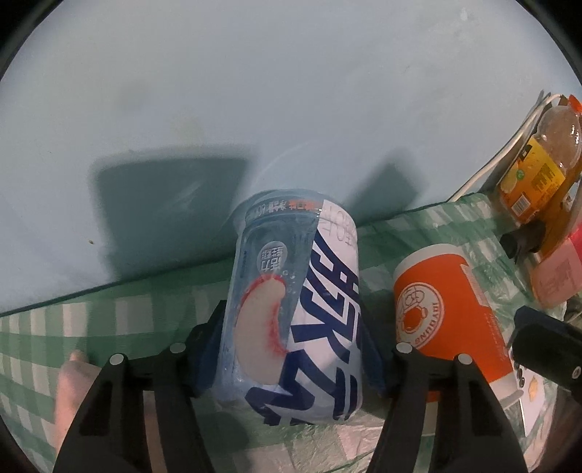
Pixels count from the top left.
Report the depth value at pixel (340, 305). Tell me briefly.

About 85 mm from the camera.

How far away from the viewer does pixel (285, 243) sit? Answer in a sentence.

That's 96 mm.

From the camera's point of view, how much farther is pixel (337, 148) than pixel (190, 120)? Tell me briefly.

By about 43 mm.

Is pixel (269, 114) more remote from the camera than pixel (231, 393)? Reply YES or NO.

YES

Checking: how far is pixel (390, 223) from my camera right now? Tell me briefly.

195 mm, roughly.

